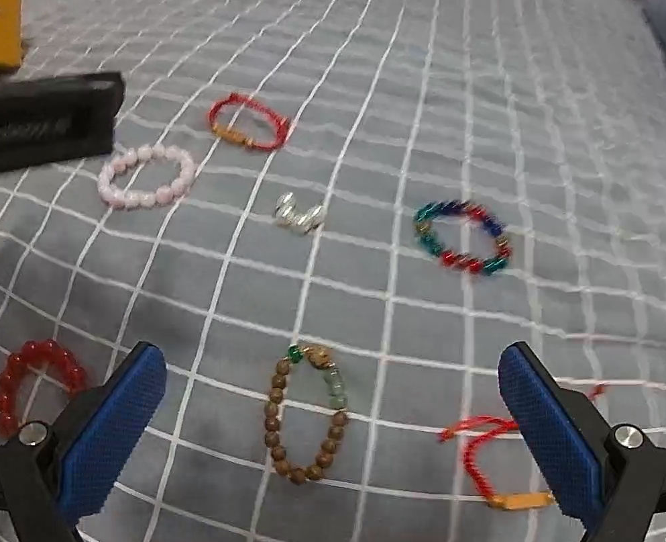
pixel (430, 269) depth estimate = 26 cm
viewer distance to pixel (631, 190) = 34 cm
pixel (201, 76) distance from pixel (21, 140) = 33 cm
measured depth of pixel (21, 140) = 8 cm
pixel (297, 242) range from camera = 26 cm
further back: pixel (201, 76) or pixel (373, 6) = Pixel (373, 6)
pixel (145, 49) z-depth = 39 cm
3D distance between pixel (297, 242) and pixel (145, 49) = 33 cm
